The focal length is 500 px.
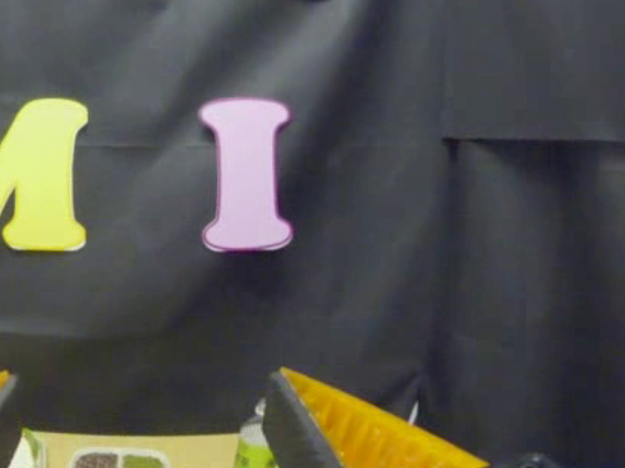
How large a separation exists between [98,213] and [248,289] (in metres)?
0.33

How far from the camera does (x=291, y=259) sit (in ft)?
3.12

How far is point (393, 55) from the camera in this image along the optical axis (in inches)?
38.39

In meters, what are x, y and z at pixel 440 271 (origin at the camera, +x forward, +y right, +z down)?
(1.074, 0.292, 0.096)

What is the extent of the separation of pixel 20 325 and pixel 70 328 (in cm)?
9.6

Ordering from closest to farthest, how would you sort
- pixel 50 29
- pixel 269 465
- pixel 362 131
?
pixel 269 465 → pixel 50 29 → pixel 362 131

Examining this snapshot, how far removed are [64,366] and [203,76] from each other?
0.68 meters

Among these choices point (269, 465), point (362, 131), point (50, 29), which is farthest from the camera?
point (362, 131)

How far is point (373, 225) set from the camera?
1.00 meters

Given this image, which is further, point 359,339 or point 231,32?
point 359,339

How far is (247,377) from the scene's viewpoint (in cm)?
96.1

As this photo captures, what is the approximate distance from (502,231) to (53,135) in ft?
2.92

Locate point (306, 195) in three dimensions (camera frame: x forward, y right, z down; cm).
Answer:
(94.2, -1.1, -8.4)

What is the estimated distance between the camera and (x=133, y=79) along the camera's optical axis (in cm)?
79.6

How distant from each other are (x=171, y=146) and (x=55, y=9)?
1.233 feet

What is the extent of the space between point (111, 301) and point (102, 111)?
400 millimetres

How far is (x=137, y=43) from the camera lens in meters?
0.79

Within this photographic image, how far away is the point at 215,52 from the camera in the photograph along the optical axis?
0.84m

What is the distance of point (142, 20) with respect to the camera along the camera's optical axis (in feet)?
2.58

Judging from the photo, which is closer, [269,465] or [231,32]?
[269,465]

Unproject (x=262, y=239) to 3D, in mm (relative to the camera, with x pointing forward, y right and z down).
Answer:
(917, -94, 11)

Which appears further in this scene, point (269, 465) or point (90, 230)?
point (90, 230)

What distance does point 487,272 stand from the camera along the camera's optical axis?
976mm
